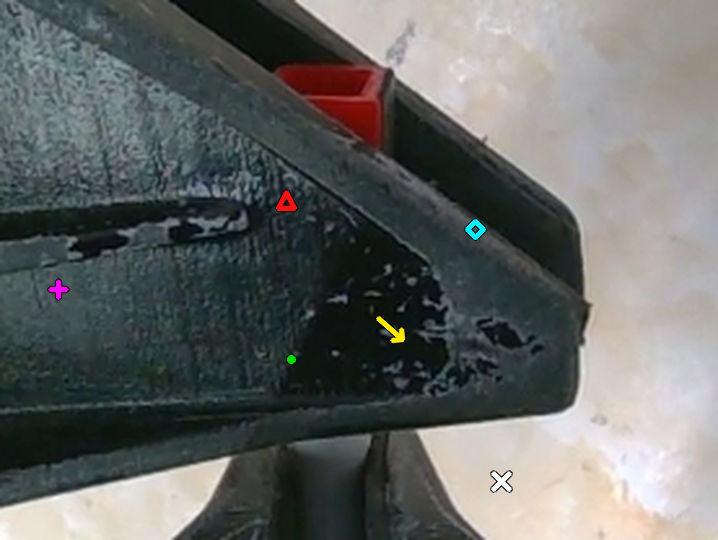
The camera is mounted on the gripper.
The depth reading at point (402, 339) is 10.5 cm.
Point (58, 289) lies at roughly 10.7 cm from the camera.
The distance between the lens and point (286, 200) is 10.1 cm.
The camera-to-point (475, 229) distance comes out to 10.2 cm.
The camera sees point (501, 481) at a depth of 23.5 cm.
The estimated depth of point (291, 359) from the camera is 10.7 cm.
